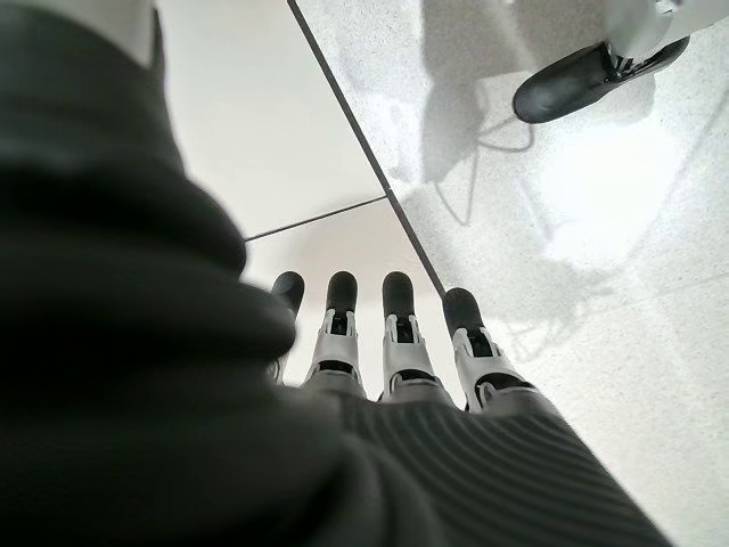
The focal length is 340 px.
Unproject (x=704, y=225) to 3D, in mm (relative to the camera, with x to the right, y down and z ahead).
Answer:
(437, -60, 390)

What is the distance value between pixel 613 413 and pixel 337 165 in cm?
52.2

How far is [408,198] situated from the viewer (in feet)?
1.779

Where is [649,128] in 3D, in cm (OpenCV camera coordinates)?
(37.1, -17.4, 39.2)

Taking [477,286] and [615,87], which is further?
[477,286]

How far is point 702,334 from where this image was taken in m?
0.415

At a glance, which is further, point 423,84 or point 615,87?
point 423,84

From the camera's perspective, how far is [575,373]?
1.612ft

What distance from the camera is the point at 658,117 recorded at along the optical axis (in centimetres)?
38.5

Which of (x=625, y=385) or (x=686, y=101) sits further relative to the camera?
(x=625, y=385)

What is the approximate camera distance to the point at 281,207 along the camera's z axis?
31.6cm

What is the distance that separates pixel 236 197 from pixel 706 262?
0.544 meters

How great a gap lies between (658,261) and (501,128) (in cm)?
25.9

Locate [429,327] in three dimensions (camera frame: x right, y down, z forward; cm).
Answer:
(12.6, 6.8, 45.0)

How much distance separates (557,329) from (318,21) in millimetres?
596

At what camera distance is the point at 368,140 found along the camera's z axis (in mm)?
551

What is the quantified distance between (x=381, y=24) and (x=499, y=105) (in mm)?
212

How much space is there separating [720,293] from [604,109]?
0.865 ft

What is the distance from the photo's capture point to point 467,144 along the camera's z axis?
0.484 meters

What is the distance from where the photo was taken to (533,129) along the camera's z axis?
0.444 meters

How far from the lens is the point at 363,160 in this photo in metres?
0.480
